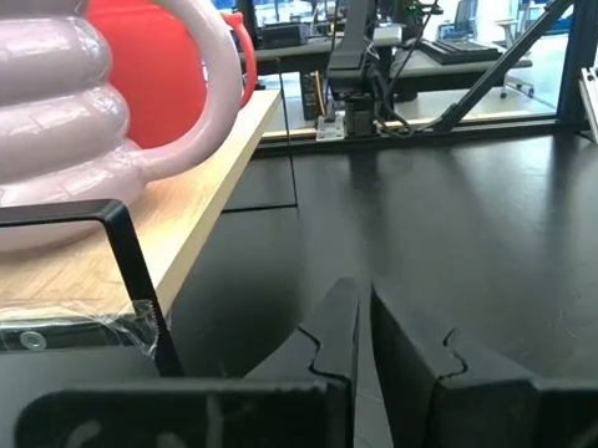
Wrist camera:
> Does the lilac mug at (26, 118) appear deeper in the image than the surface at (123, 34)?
no
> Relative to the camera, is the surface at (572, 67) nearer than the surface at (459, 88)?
yes
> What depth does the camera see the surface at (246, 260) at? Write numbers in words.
forty-three centimetres
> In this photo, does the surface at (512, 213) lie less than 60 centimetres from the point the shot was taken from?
yes
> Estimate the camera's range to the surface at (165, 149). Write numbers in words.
eighteen centimetres
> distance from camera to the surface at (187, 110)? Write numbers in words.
twenty-three centimetres
